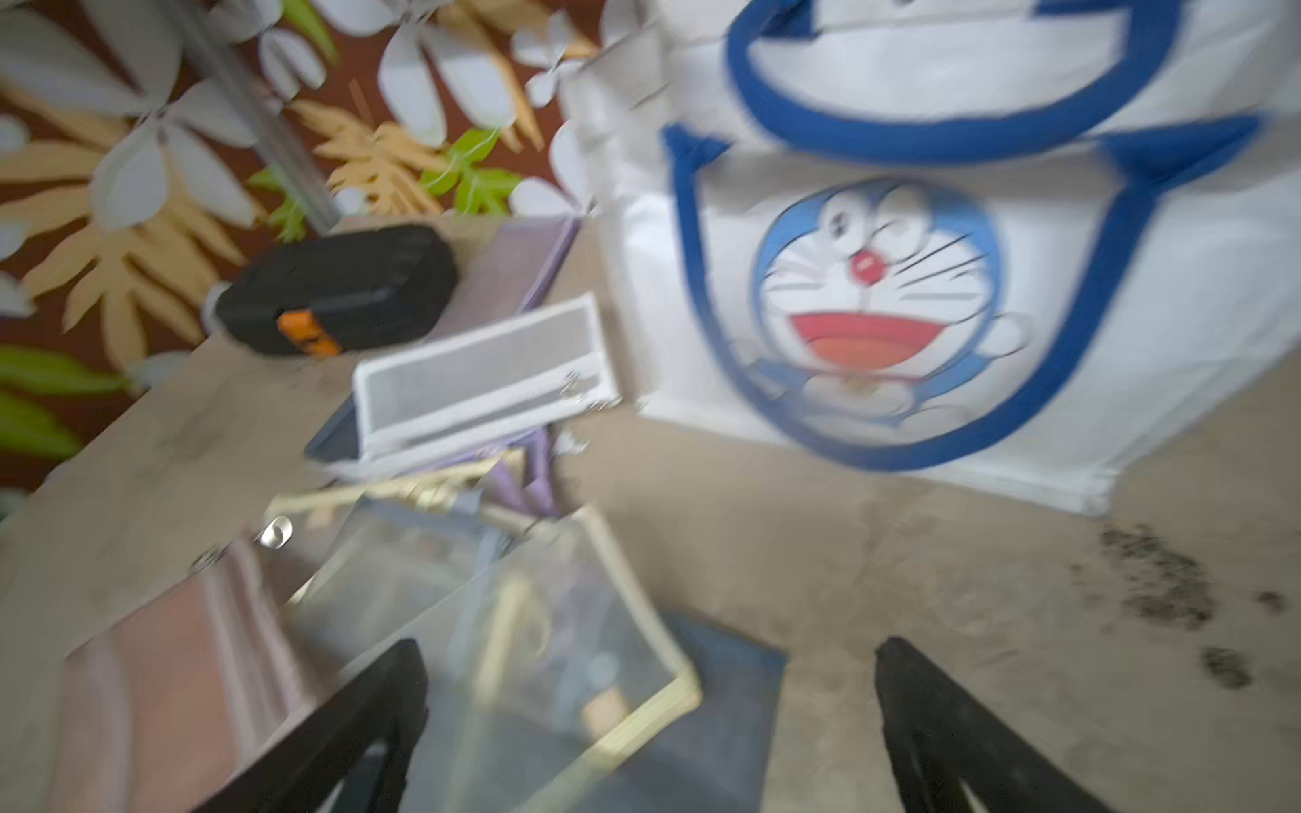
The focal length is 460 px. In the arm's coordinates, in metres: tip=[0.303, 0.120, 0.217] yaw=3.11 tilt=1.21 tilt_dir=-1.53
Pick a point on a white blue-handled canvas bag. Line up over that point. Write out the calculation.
White blue-handled canvas bag: pixel (946, 314)
Spot straight below the gripper: (718, 779)
Error right in the image ≈ 0.133 m
Error up in the image ≈ 0.150 m
Image right, in the arm's axes = (cos(yaw), sin(yaw)) = (cos(3.11), sin(3.11)) = (-1.000, 0.032)
Image up, in the arm's axes = (-sin(yaw), cos(yaw)) = (-0.032, -1.000)
Move = error right × image right + error up × image up = 0.133 × (-1.000, 0.032) + 0.150 × (-0.032, -1.000) = (-0.138, -0.146) m
New position = tip + move = (0.303, 0.120) + (-0.138, -0.146) = (0.165, -0.026) m
Distance to move = √((-0.138)² + (-0.146)²) = 0.201 m
Lined up to begin with (within 0.02 m)? 0.201 ≥ 0.02, so no
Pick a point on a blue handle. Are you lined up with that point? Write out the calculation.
Blue handle: pixel (1032, 131)
Spot straight below the gripper: (718, 779)
Error right in the image ≈ 0.134 m
Error up in the image ≈ 0.139 m
Image right, in the arm's axes = (cos(yaw), sin(yaw)) = (cos(3.11), sin(3.11)) = (-1.000, 0.032)
Image up, in the arm's axes = (-sin(yaw), cos(yaw)) = (-0.032, -1.000)
Move = error right × image right + error up × image up = 0.134 × (-1.000, 0.032) + 0.139 × (-0.032, -1.000) = (-0.138, -0.135) m
New position = tip + move = (0.303, 0.120) + (-0.138, -0.135) = (0.165, -0.015) m
Distance to move = √((-0.138)² + (-0.135)²) = 0.193 m
Lined up (within 0.02 m)? 0.193 ≥ 0.02, so no
